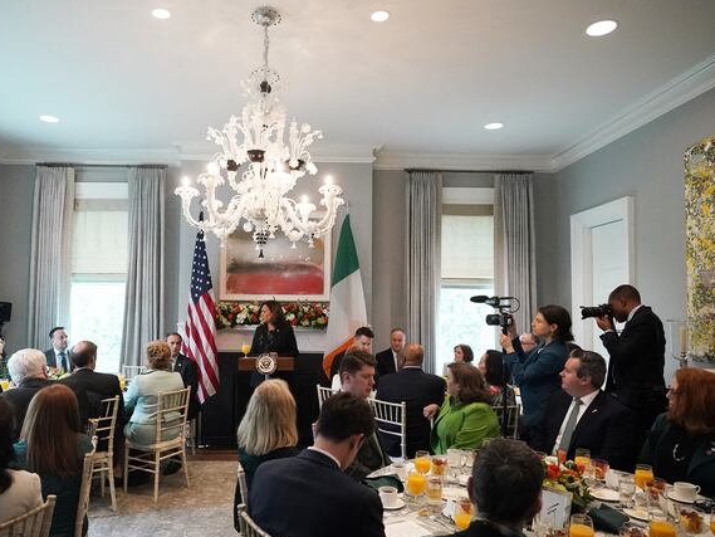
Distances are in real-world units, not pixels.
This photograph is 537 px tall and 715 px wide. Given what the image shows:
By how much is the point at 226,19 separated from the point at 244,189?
1176mm

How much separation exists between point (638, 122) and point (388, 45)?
299cm

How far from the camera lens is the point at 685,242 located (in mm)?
4779

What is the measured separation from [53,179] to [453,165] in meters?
5.30

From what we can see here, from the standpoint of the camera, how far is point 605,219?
606cm

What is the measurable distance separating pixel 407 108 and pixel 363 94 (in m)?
0.60

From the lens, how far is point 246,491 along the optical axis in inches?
79.9

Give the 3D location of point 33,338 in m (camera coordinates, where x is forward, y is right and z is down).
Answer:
(6.20, -4.19, 0.91)

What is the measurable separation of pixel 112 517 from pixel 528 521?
3.64 meters

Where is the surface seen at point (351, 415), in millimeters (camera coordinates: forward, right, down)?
(1892, -28, 550)

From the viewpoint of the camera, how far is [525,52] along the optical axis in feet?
13.9

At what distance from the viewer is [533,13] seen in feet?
12.1

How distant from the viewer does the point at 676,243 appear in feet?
16.2

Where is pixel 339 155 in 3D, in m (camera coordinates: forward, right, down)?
(6.58, -0.24, -1.44)

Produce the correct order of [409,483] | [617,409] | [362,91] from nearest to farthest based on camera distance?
[409,483] < [617,409] < [362,91]

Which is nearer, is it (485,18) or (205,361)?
(485,18)

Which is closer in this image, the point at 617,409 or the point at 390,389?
the point at 617,409

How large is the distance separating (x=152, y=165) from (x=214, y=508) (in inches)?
175

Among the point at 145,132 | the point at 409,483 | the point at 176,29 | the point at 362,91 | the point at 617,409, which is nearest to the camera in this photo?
the point at 409,483

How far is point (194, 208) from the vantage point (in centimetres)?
635

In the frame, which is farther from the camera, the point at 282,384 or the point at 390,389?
the point at 390,389

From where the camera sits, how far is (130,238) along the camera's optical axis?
641cm

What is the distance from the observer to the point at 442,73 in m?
4.58
